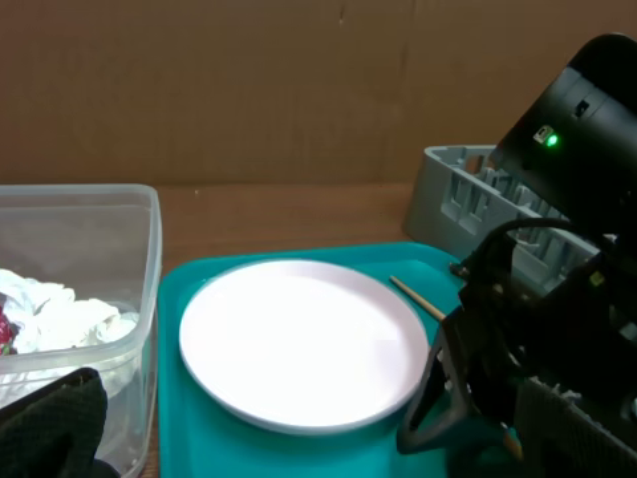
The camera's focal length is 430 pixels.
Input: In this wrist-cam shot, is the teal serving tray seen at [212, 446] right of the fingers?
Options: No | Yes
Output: No
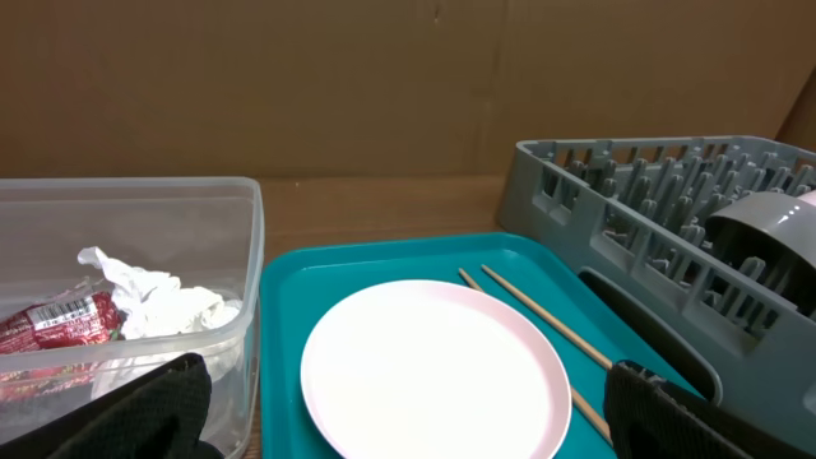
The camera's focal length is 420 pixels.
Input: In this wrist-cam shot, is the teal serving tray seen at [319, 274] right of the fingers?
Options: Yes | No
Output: No
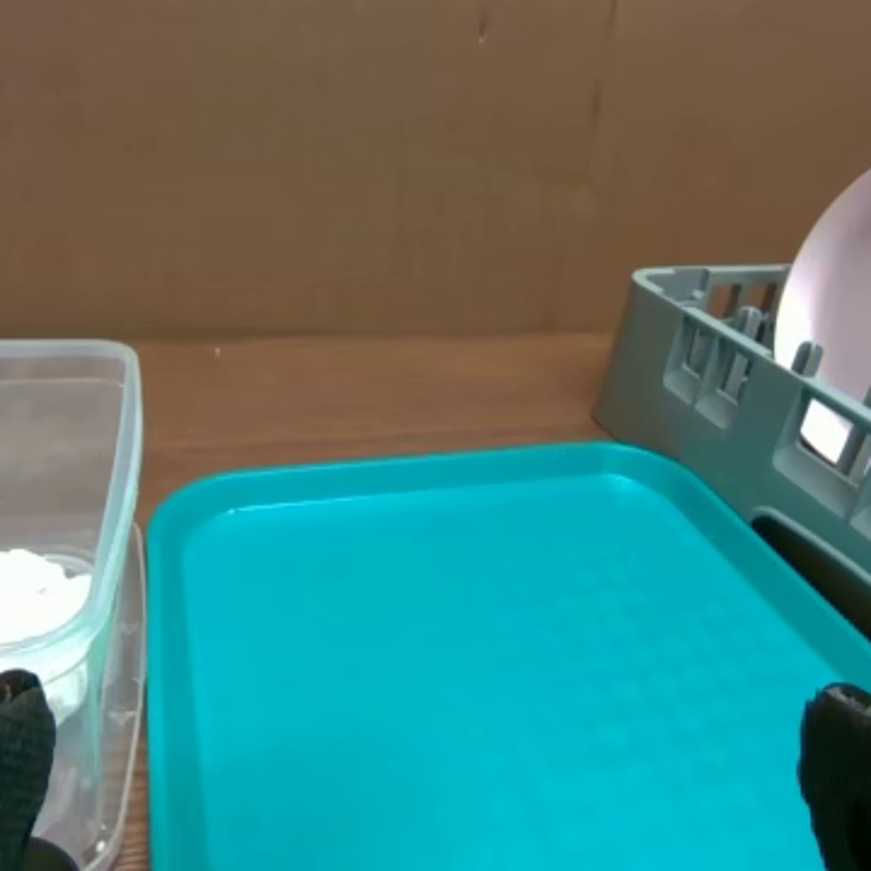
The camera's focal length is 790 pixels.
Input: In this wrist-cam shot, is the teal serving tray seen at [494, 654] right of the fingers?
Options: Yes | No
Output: Yes
